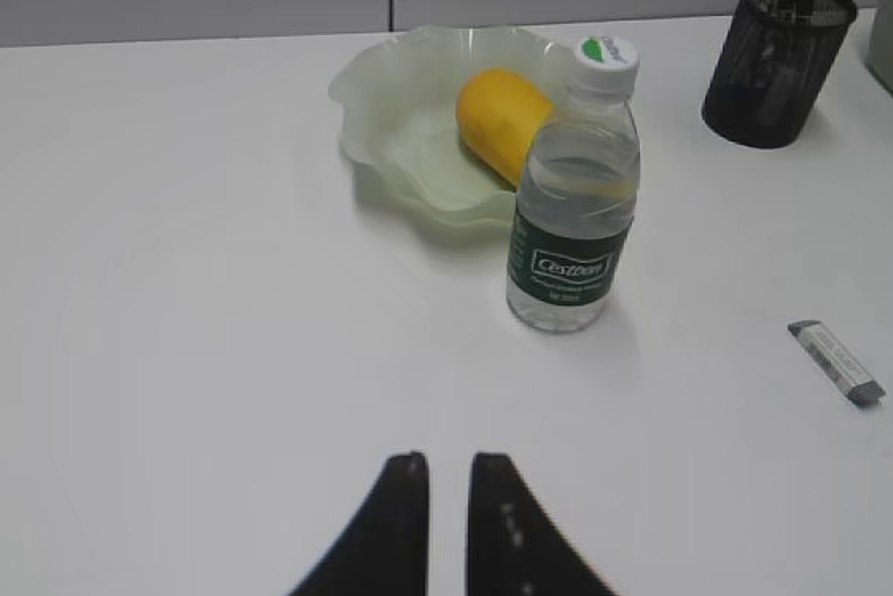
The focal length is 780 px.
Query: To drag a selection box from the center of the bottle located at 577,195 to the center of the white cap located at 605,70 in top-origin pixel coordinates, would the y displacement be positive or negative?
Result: Negative.
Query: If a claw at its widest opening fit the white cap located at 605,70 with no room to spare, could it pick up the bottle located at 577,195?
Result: No.
